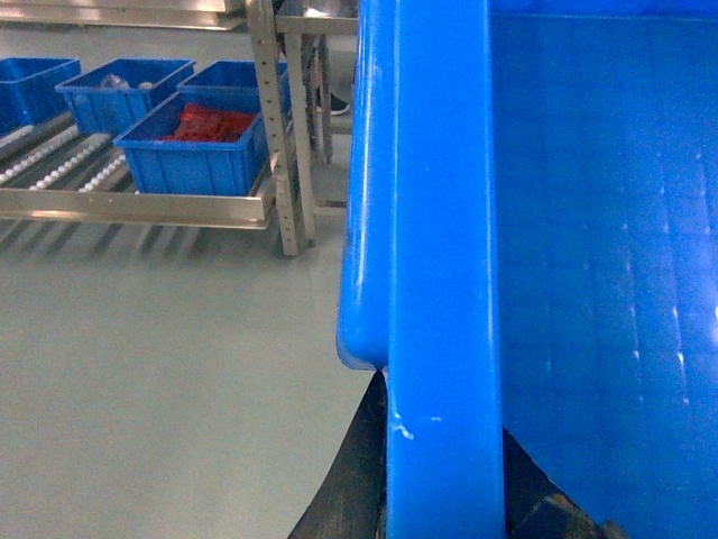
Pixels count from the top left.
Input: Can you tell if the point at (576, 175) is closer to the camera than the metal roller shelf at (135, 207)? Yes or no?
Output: Yes
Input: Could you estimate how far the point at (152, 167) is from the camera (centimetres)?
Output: Roughly 124.2 cm.
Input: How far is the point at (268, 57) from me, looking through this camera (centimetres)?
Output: 111.4 cm.
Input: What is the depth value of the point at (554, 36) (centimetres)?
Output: It's about 25.3 cm away.
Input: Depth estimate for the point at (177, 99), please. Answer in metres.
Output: About 1.528 m.
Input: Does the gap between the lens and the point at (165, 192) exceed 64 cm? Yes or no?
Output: Yes
